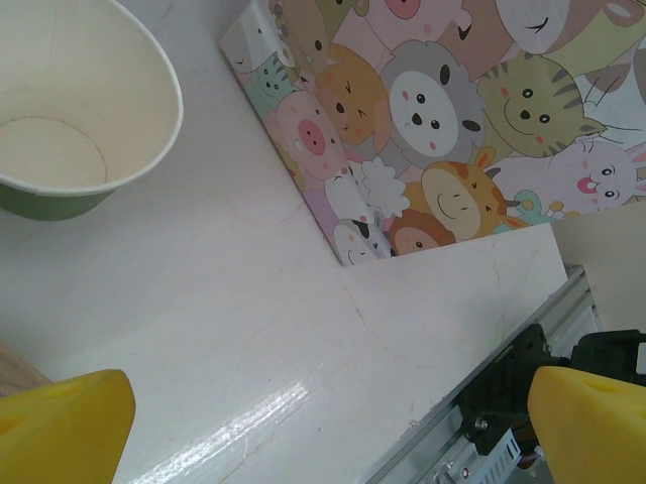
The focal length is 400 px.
What's the distance to the bag at x=443, y=111 from the camera position? (Unit: millimetres) Roughly is fine. About 225 millimeters
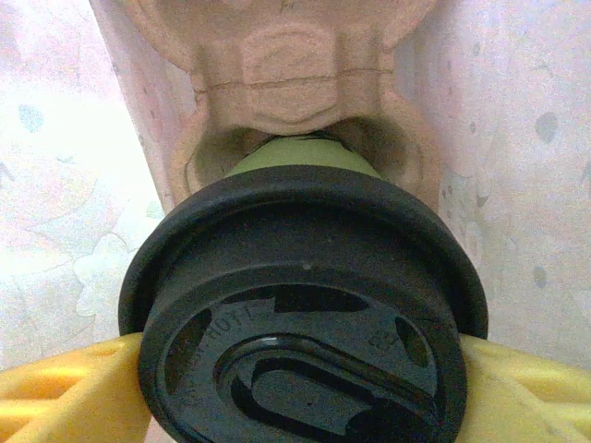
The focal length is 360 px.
What's the distance to point x=20, y=16 from the camera position? (Unit: millimetres) Roughly is fine. About 159 millimeters
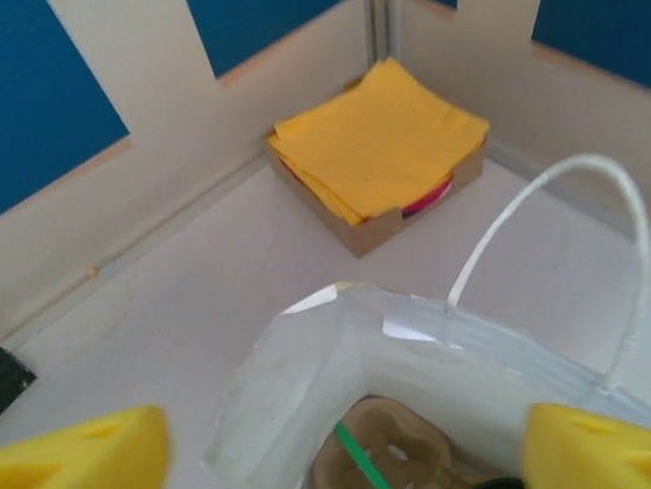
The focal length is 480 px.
What's the distance to the bag at x=301, y=380 from the camera position? (Unit: millimetres) Roughly is fine. About 278 millimeters
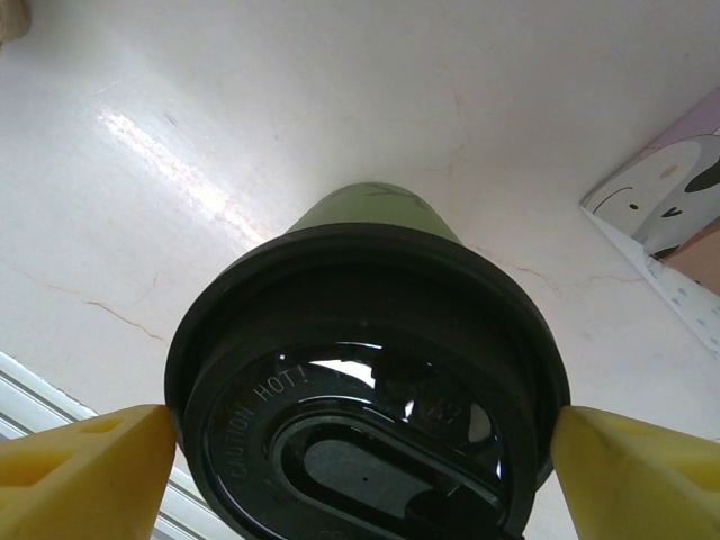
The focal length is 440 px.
What's the distance to the lid at x=371, y=371 from the camera position? (Unit: millimetres) Roughly is fine. About 78 millimeters
